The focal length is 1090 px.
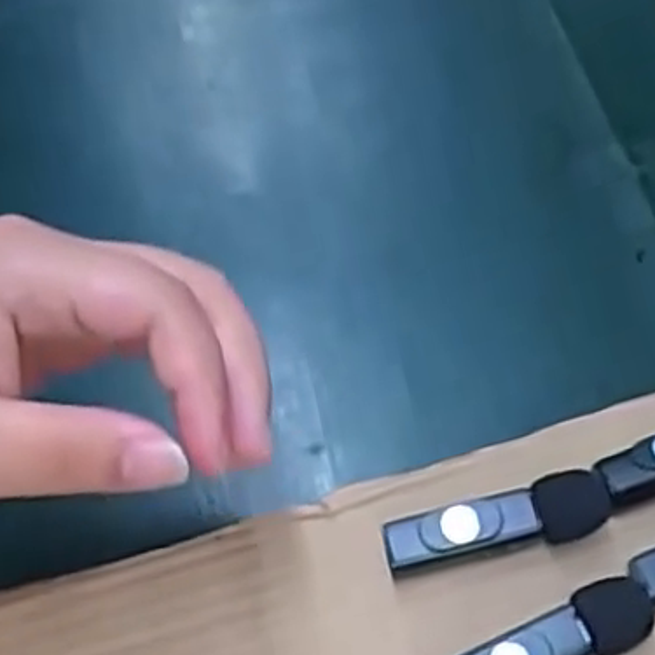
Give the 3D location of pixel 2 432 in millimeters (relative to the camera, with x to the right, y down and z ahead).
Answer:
(-74, 24, 254)

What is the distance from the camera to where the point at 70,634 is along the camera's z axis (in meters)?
0.320

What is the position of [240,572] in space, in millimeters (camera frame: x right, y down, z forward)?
(-26, 72, 326)

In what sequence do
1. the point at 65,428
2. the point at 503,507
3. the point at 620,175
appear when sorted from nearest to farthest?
the point at 65,428, the point at 503,507, the point at 620,175

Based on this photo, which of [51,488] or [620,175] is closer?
[51,488]

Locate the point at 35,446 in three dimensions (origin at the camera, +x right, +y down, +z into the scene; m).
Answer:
(-0.067, 0.027, 0.255)

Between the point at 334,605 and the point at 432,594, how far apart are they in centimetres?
2.9

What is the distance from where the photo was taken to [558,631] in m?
0.296

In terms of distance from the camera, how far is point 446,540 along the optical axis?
312mm

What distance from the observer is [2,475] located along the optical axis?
0.258 m

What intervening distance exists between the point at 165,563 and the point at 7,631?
4.8 centimetres

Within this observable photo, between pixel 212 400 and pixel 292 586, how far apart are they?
0.267 ft

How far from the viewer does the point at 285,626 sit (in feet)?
1.042

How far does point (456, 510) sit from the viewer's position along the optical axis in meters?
0.314

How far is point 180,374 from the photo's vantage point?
0.264 meters

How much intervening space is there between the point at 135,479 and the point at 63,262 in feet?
0.179

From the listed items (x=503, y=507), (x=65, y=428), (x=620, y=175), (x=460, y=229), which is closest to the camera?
(x=65, y=428)

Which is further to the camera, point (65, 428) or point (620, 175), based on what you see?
point (620, 175)

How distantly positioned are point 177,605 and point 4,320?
10.8 centimetres

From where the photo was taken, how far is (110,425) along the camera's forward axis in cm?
25.6

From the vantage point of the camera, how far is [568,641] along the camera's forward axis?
0.970ft

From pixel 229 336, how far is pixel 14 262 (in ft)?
0.188
